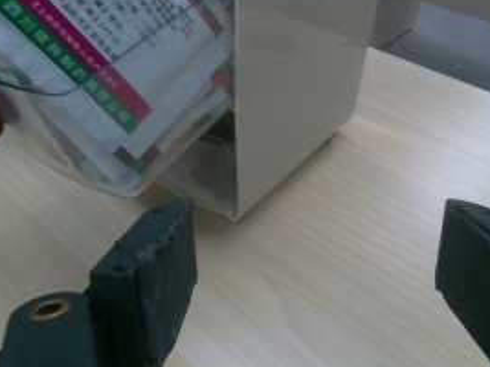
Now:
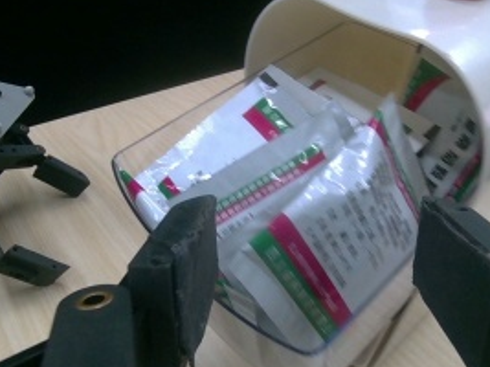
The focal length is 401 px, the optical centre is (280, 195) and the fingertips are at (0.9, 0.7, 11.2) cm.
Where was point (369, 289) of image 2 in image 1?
[153, 71]
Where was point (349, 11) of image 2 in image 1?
out of view
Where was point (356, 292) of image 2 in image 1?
[137, 72]
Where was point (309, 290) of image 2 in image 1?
[73, 57]
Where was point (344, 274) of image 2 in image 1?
[112, 46]
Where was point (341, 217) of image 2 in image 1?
out of view
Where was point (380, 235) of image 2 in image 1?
[146, 11]
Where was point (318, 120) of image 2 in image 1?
out of view
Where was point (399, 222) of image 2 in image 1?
[170, 5]
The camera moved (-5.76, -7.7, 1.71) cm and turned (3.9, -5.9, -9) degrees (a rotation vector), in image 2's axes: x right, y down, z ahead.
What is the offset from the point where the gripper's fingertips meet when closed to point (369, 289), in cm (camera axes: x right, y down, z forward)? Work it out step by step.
Match in image 1: (153, 71)
Lens distortion: small
With the camera's turn undone = (153, 71) rotated by (-3.9, 5.9, 9) degrees = (217, 89)
Parallax in y = 89 - 289 = -200 px
Pixels from centre = 89 - 195 = -106 px
Depth = (focal length × move down - pixels from centre × move ahead) / parallax = (401 × (-7.7) - (-106) × 1.71) / (-200) = (-3087.7 - (-181.26)) / (-200) = -2906.44 / (-200) = 14.5 cm
Right of the camera = (x - centre x) × depth / focal length = (369 - 280) × 14.5 / 401 = 3.2 cm
Down from the camera = (y - centre y) × depth / focal length = (289 - 195) × 14.5 / 401 = 3.4 cm
Offset = (right, down, depth) - fingertips = (3.2, 3.4, 14.5) - (0.9, 0.7, 11.2) = (2.3, 2.7, 3.3) cm
Is that point where the fingertips would close? no
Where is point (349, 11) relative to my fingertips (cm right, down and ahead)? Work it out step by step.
Match in image 1: out of view, so can't triangulate
Depth by eye ≈ 14.9 cm
Right of the camera = (x - centre x) × depth / focal length = (349 - 280) × 14.9 / 401 = 2.6 cm
Down from the camera = (y - centre y) × depth / focal length = (11 - 195) × 14.9 / 401 = -6.8 cm
Offset = (right, down, depth) - fingertips = (2.6, -6.8, 14.9) - (0.9, 0.7, 11.2) = (1.7, -7.5, 3.7) cm
Is that point where the fingertips would close? no
